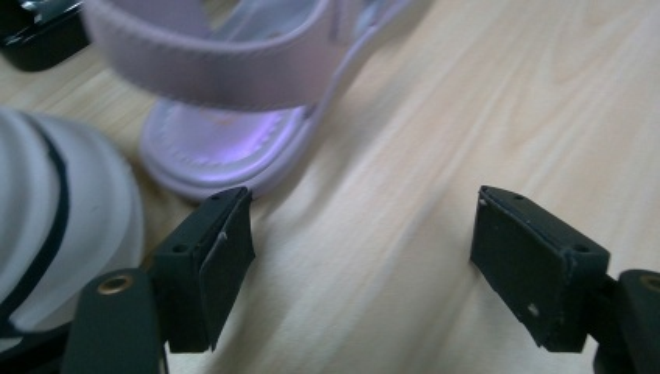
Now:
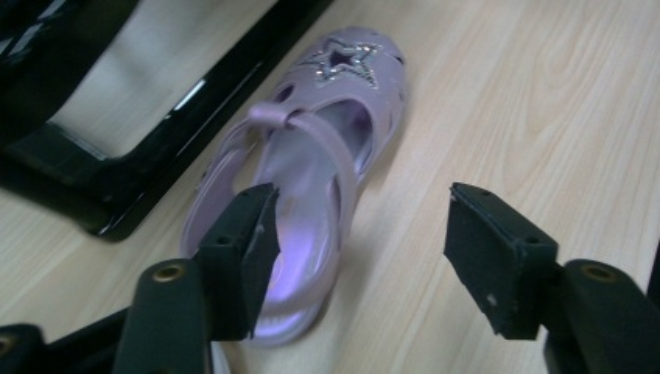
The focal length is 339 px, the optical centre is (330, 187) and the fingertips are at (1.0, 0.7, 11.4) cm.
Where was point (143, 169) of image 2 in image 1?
out of view
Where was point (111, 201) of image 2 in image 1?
[32, 11]
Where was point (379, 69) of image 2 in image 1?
out of view
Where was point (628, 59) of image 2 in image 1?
out of view
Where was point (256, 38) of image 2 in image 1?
out of view
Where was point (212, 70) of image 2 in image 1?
out of view
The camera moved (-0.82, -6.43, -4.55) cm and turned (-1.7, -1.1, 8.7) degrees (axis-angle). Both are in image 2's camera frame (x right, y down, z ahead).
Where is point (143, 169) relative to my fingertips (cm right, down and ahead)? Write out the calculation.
In image 1: out of view, so can't triangulate
Depth ~ 19.1 cm
Right of the camera = (x - centre x) * depth / focal length = (143 - 330) * 19.1 / 339 = -10.5 cm
Down from the camera = (y - centre y) * depth / focal length = (169 - 187) * 19.1 / 339 = -1.0 cm
Offset = (right, down, depth) - fingertips = (-10.5, -1.0, 19.1) - (1.0, 0.7, 11.4) = (-11.5, -1.7, 7.7) cm
Between the fingers? no
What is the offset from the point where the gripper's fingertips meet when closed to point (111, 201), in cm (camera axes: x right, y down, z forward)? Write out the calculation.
In image 1: (32, 11)
Lens distortion: small
With the camera's turn undone = (32, 11) rotated by (1.7, 1.1, -8.7) degrees = (16, 48)
Parallax in y = 48 - 201 = -153 px
Pixels from centre = 48 - 187 = -139 px
Depth = (focal length * move down - pixels from centre * move ahead) / parallax = (339 * (-6.43) - (-139) * (-4.55)) / (-153) = (-2179.77 - 632.45) / (-153) = -2812.22 / (-153) = 18.4 cm
Right of the camera = (x - centre x) * depth / focal length = (111 - 330) * 18.4 / 339 = -11.9 cm
Down from the camera = (y - centre y) * depth / focal length = (201 - 187) * 18.4 / 339 = 0.8 cm
Offset = (right, down, depth) - fingertips = (-11.9, 0.8, 18.4) - (1.0, 0.7, 11.4) = (-12.9, 0.1, 7.0) cm
Between the fingers? no
